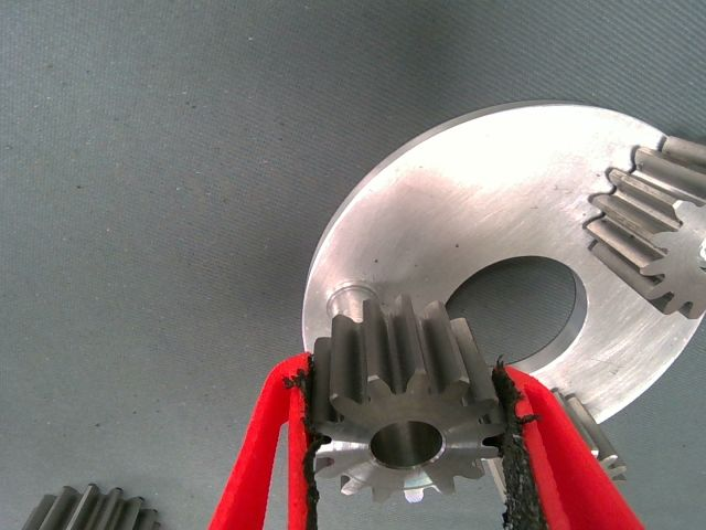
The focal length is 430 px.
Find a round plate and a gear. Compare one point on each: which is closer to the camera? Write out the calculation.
Round plate: at (493, 187), depth: about 11.9 cm
Gear: at (405, 405), depth: about 8.1 cm
Comparison: 8.1 < 11.9
Closer to the camera: gear
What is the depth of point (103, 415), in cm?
15.6
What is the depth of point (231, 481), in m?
0.067
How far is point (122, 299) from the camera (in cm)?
13.4
